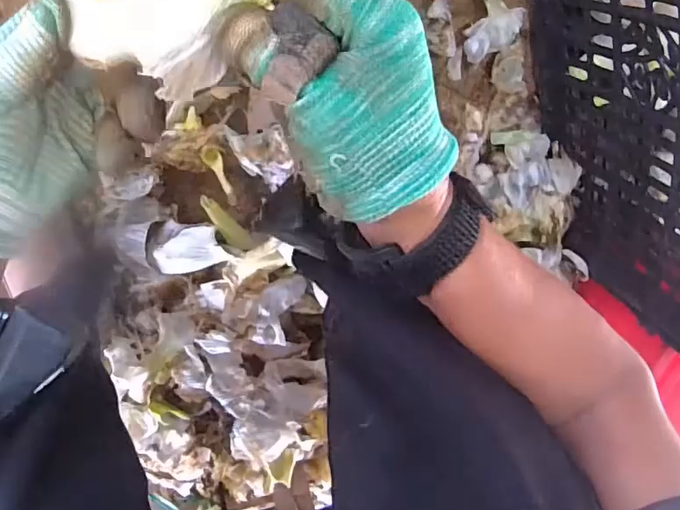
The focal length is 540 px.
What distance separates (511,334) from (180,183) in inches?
11.07

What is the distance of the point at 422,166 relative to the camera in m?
0.18

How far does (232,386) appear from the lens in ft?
1.35

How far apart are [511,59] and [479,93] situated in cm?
4.3

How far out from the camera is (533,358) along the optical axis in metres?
0.24

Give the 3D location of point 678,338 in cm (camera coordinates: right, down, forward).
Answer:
(28.8, 8.1, 38.5)

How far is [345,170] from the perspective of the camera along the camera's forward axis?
179 mm

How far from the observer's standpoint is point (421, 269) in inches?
8.50

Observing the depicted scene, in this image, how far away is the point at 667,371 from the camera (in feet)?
1.37

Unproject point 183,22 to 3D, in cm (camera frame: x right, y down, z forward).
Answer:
(-5.2, -8.0, 16.7)

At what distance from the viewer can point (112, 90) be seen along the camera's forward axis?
186 millimetres

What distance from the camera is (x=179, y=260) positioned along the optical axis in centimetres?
38.8

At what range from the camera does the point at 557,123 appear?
1.549ft

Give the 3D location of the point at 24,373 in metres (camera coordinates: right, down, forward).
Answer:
(-0.133, 0.057, 0.202)
